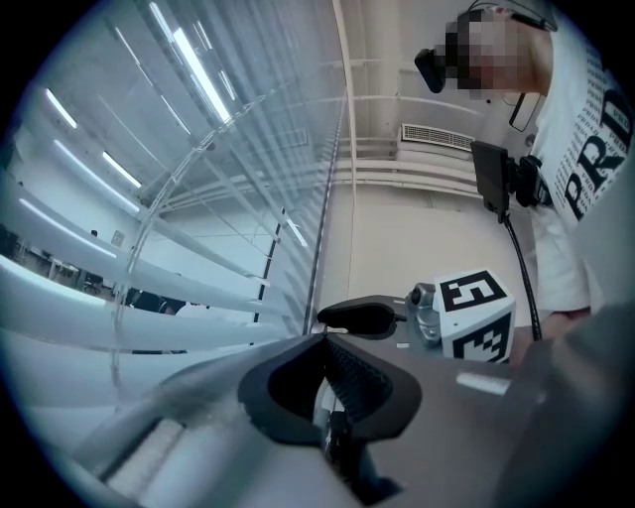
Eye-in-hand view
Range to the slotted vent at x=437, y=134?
43.5 inches

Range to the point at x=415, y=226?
66.0 inches

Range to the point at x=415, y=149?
51.9 inches

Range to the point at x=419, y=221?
67.0 inches

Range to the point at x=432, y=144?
47.7 inches

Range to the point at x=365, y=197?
75.4 inches

